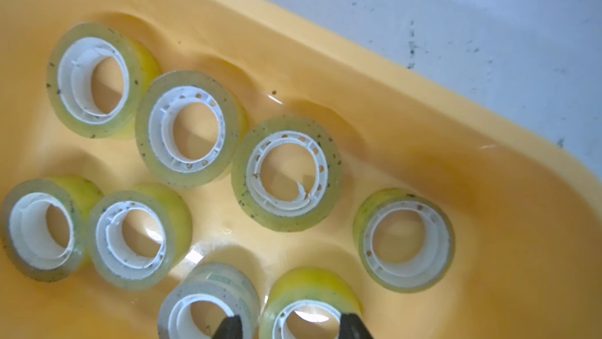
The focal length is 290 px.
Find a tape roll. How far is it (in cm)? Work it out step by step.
Pixel: (42, 259)
Edges: (35, 279), (57, 176)
Apparent size = sqrt((57 - 35)**2 + (279 - 176)**2) = 105 px
Physical size ~ 4.9 cm
Distance = focal length * physical size / apparent size = 290 * 4.9 / 105 = 13.5 cm
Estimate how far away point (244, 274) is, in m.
0.150
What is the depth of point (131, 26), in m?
0.141
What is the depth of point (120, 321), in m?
0.153
